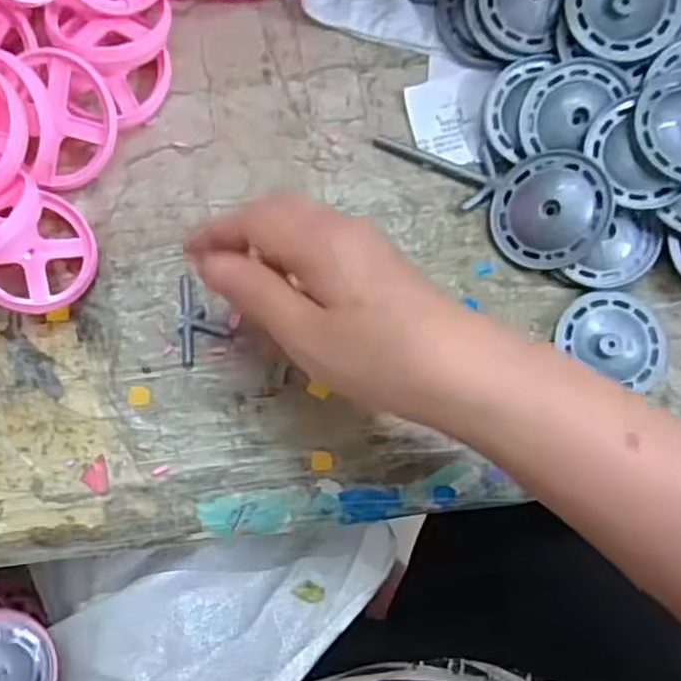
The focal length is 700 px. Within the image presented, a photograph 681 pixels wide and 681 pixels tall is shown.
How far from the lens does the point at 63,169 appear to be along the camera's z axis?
1.260 ft

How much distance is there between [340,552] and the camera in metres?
0.399

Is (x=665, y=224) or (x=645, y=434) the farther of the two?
(x=665, y=224)

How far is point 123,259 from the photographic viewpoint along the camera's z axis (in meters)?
0.377

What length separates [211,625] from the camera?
36.8 centimetres

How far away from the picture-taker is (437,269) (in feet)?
1.319

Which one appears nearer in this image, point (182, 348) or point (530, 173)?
point (182, 348)

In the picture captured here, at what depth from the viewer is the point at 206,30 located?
1.384 ft

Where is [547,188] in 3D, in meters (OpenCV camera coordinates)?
(0.103, -0.073, 0.402)

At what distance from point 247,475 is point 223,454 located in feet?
0.055

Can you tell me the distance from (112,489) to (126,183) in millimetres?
167

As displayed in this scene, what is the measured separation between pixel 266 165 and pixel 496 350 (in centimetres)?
19.6

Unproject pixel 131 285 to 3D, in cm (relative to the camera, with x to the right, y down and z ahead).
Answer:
(-11.4, -2.7, 37.4)

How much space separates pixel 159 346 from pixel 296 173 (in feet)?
0.399

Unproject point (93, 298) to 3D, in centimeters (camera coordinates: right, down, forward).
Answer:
(-13.3, -2.1, 36.8)

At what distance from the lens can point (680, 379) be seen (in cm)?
40.1

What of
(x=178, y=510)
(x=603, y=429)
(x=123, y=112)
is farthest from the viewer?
(x=123, y=112)

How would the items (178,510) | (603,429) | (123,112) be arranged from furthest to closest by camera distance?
(123,112)
(178,510)
(603,429)

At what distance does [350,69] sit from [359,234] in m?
0.179

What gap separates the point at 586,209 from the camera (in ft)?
1.300

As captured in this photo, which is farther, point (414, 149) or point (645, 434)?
point (414, 149)

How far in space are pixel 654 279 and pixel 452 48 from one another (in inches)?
6.59

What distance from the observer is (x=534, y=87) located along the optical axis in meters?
0.412
